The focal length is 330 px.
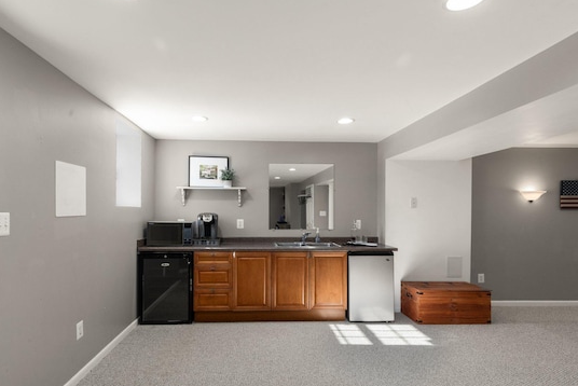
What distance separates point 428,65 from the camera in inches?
87.0

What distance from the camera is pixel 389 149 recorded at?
4.35 meters

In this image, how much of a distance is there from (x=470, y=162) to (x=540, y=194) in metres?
1.17

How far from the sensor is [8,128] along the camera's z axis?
170cm

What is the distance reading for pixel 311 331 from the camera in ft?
11.9

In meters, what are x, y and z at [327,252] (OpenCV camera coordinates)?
(0.45, 0.72, 3.99)

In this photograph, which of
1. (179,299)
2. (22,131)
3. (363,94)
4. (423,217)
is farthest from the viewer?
(423,217)

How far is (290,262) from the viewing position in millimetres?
3941

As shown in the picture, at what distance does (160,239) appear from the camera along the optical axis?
3897mm

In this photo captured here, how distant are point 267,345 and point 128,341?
1.39 meters

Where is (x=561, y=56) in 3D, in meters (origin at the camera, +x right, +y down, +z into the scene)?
(1.47, -0.74, 1.91)

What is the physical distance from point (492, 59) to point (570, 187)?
3.97m

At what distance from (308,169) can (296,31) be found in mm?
2979

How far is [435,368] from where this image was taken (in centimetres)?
282

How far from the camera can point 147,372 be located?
101 inches

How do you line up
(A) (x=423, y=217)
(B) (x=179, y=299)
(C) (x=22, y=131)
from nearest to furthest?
(C) (x=22, y=131)
(B) (x=179, y=299)
(A) (x=423, y=217)

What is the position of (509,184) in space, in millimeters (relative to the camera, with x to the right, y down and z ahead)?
(3077, -106, 4846)

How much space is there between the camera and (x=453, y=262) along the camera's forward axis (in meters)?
4.53

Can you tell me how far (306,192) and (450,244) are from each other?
2025 millimetres

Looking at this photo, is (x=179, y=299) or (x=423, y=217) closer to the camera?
(x=179, y=299)

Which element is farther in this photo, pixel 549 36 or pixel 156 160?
pixel 156 160

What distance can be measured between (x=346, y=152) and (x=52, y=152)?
3.55m
